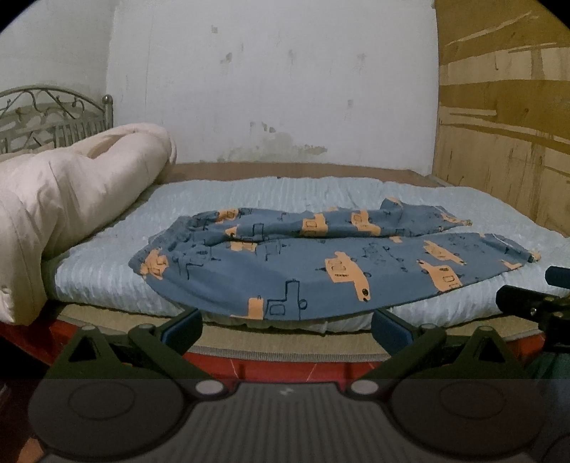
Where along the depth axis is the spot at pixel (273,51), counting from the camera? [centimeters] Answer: 131.5
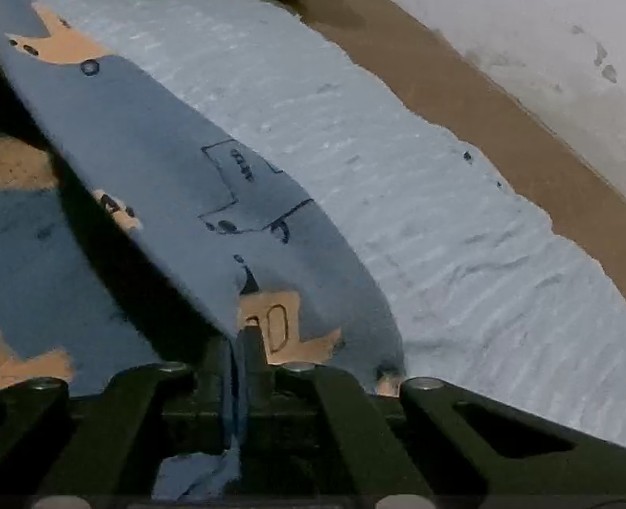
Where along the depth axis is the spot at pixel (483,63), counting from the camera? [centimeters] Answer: 147.6
